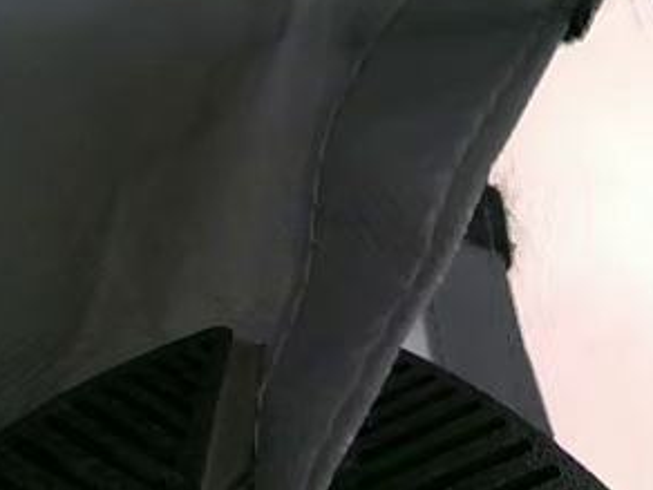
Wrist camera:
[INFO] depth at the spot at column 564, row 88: 441 mm
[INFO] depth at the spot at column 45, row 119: 198 mm
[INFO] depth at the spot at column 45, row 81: 198 mm
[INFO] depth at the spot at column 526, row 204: 410 mm
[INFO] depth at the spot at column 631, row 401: 409 mm
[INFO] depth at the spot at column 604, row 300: 417 mm
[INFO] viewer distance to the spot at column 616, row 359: 412 mm
